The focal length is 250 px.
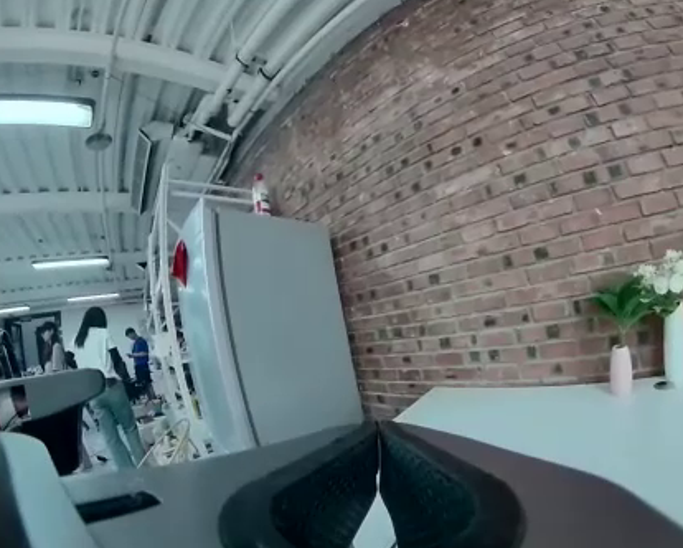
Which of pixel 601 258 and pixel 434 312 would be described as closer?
pixel 601 258

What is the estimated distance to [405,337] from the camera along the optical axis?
3.068 ft

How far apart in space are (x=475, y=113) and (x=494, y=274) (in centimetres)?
56.9

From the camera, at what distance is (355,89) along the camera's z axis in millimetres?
1126

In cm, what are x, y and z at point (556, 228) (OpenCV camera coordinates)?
(60.7, -14.7, 56.1)

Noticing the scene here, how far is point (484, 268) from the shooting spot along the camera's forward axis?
720 millimetres

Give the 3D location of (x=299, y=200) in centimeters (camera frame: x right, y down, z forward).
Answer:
(-24.5, -42.3, 143.5)

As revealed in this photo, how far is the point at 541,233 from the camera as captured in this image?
23.31 inches

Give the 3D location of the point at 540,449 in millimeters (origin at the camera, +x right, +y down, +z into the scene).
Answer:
(382, 341, 324)

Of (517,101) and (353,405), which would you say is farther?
(353,405)

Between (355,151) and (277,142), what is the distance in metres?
0.78

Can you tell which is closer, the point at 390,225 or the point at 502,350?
the point at 502,350

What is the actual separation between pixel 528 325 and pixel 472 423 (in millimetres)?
342

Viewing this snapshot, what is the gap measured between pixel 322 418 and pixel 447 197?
0.94m

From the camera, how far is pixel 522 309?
0.63m

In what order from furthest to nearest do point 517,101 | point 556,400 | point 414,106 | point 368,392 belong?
1. point 368,392
2. point 414,106
3. point 517,101
4. point 556,400

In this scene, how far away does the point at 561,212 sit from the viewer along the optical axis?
1.802ft

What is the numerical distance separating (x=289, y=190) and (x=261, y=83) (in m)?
0.69

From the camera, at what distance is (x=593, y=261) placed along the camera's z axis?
48.7cm

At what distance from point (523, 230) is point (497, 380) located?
491mm

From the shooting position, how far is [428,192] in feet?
2.83

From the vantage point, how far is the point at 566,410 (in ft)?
1.32

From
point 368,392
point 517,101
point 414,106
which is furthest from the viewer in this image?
point 368,392
